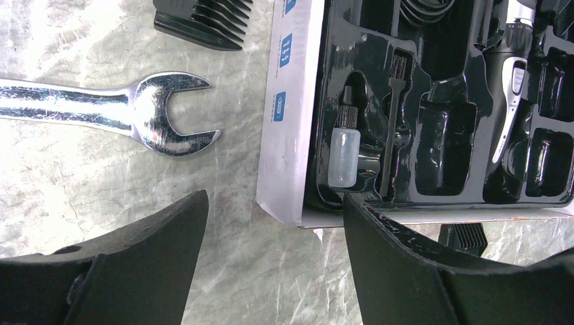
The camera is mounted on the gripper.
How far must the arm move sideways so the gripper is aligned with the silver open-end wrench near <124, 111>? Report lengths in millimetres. Should be 79 mm to the left.
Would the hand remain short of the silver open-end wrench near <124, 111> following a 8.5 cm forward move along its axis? No.
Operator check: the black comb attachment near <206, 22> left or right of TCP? From what I can see, left.
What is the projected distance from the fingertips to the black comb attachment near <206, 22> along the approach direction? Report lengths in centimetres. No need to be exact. That'd be 8 cm.
